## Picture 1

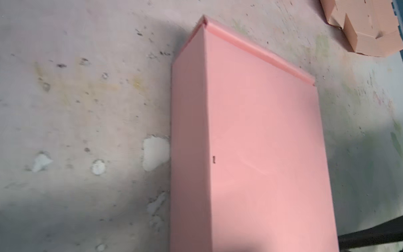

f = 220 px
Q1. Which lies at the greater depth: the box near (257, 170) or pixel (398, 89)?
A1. Pixel (398, 89).

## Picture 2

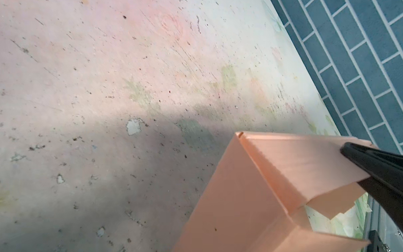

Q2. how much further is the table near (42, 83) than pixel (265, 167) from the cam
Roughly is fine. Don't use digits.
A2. Six centimetres.

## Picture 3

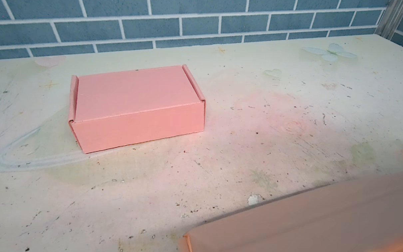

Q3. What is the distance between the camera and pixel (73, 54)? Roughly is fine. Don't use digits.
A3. Fifty-three centimetres.

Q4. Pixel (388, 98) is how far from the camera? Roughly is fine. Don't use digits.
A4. Thirty-eight centimetres.

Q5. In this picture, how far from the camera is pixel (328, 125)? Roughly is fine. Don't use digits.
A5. Thirty-two centimetres.

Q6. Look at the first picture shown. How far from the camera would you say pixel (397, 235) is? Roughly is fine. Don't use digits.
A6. Fourteen centimetres.

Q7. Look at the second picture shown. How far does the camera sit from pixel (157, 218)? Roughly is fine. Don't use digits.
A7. Fifteen centimetres.

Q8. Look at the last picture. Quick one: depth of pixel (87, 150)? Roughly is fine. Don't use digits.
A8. Twenty-seven centimetres.

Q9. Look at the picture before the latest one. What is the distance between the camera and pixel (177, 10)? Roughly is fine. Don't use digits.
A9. Thirty centimetres.

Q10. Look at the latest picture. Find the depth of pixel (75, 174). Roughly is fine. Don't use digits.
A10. Twenty-five centimetres.

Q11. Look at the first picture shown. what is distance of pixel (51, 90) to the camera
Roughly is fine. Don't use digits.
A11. Twelve centimetres.

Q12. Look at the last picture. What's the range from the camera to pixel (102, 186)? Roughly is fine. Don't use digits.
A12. Twenty-four centimetres.

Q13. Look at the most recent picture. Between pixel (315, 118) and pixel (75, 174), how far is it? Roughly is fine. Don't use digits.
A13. Thirty-three centimetres.

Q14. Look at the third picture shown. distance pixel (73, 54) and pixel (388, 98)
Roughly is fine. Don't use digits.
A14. Sixty-three centimetres.

